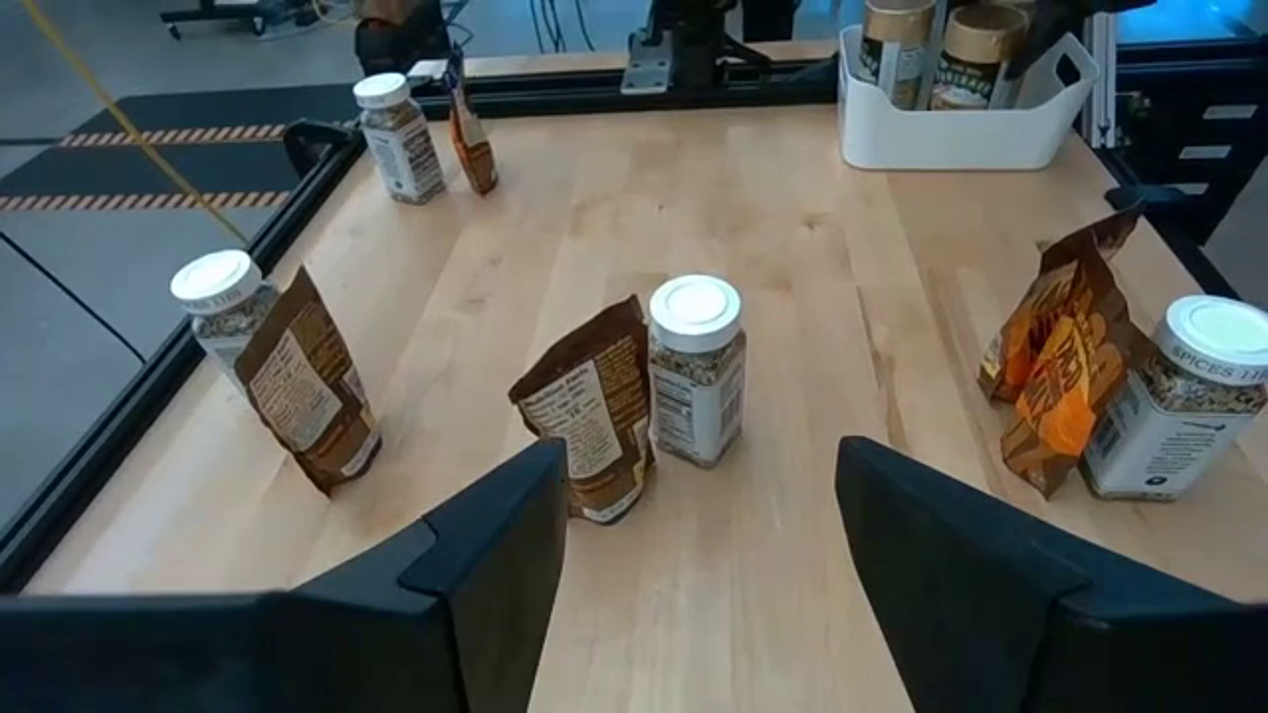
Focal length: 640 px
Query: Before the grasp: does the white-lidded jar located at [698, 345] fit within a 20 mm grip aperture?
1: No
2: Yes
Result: 1
